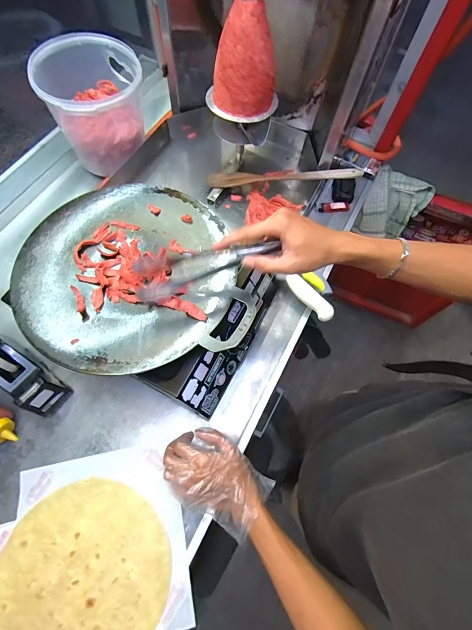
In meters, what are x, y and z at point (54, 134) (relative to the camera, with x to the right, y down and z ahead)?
(-0.458, -0.453, 0.776)

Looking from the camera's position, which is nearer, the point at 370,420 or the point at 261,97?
the point at 370,420

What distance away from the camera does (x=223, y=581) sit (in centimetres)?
143.9

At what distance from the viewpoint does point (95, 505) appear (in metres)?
0.487

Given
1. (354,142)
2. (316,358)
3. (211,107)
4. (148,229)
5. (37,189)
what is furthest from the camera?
(316,358)

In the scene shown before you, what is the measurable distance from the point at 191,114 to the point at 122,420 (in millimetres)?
712

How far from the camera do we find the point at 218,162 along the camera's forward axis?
83.0 centimetres

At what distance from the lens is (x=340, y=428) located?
500 millimetres

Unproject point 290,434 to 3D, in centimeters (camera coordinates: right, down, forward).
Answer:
(24.0, 52.7, 135.5)

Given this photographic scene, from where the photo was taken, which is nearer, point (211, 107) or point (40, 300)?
point (40, 300)

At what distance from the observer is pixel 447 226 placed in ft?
2.920

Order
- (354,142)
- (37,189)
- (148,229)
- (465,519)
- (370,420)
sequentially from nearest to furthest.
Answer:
(465,519) < (370,420) < (148,229) < (37,189) < (354,142)

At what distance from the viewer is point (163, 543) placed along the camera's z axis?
18.79 inches

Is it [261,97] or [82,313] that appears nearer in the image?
[82,313]

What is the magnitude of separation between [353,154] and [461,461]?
0.788 metres

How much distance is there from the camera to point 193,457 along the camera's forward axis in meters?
0.473

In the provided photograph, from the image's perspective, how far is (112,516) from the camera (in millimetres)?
482

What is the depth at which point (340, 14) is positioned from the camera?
1.757 ft

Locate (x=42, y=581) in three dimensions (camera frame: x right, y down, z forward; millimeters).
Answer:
(-282, 388, 448)

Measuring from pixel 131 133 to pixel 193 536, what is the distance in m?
0.779

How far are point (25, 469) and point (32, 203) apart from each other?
0.575m

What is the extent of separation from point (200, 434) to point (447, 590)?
35.7cm

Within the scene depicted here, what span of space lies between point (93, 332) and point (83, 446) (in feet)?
0.713
